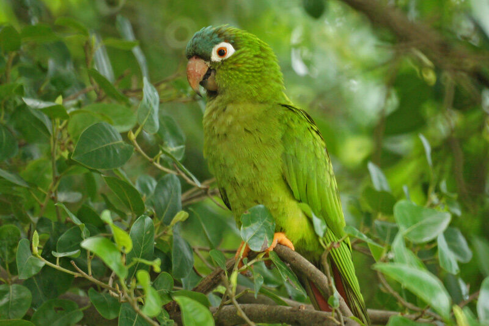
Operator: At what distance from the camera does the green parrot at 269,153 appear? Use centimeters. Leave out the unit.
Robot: 63.5
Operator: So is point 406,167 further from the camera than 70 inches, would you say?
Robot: No
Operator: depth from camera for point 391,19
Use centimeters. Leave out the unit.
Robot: 88.5
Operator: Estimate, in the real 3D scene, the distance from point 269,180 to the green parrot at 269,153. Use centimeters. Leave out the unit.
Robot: 2.5
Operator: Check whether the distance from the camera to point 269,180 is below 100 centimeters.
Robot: Yes
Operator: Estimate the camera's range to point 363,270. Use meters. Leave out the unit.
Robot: 0.872
